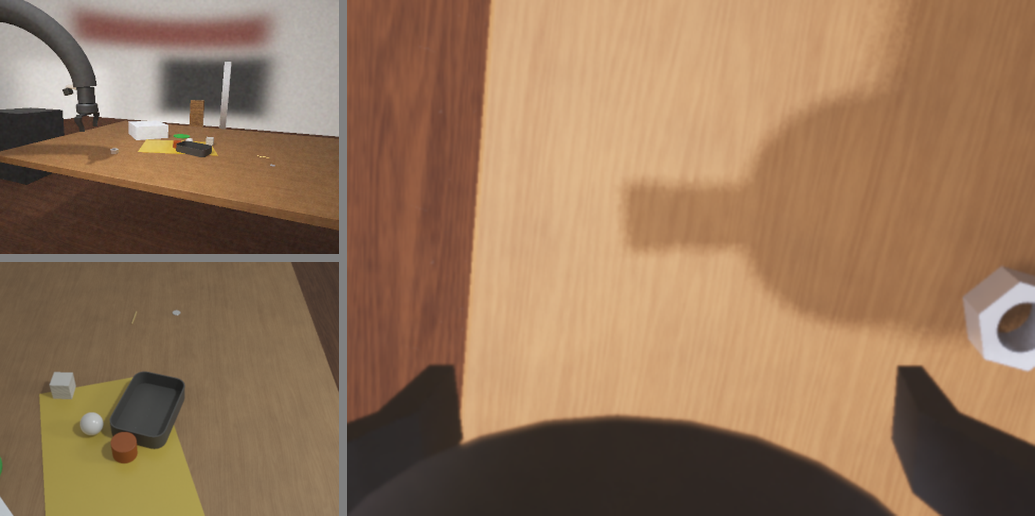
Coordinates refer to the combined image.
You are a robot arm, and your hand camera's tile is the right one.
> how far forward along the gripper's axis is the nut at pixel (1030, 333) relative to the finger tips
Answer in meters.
around 0.127 meters
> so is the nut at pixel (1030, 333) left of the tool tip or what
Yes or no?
no
